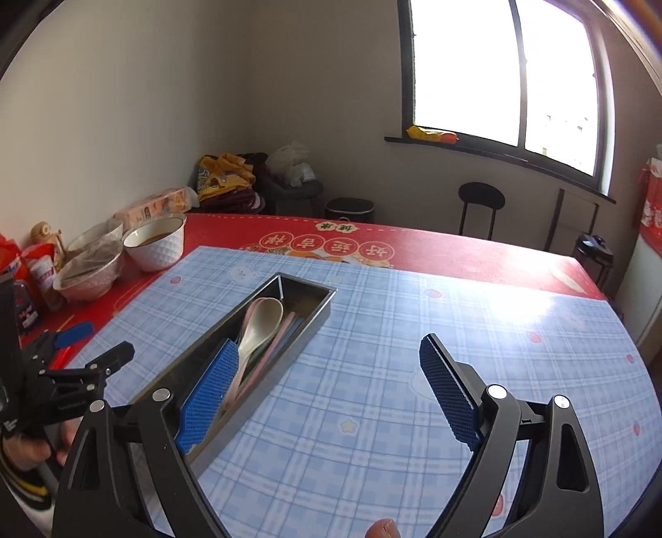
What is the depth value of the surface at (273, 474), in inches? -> Seen from the camera, the surface at (273, 474) lies at a depth of 6.5 inches.
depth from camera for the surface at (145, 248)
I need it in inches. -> The surface at (145, 248) appears at a camera distance of 15.7 inches.
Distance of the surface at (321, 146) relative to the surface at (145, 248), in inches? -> The surface at (321, 146) lies at a distance from the surface at (145, 248) of about 41.7 inches.
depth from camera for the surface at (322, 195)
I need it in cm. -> The surface at (322, 195) is at a depth of 133.1 centimeters.
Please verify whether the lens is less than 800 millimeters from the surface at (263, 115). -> no
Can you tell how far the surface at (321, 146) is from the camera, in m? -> From the viewpoint of this photo, the surface at (321, 146) is 1.203 meters away.
